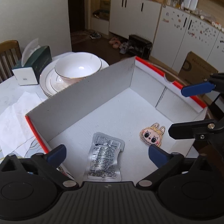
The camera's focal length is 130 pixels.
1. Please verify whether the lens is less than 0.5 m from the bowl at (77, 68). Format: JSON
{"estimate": true}
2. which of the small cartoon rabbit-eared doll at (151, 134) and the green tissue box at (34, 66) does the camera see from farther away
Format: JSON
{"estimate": "green tissue box"}
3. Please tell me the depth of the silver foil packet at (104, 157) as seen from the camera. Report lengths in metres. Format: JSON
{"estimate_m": 0.234}
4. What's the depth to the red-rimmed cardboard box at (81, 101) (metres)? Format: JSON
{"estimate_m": 0.263}
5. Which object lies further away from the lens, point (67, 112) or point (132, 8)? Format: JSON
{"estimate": "point (132, 8)"}
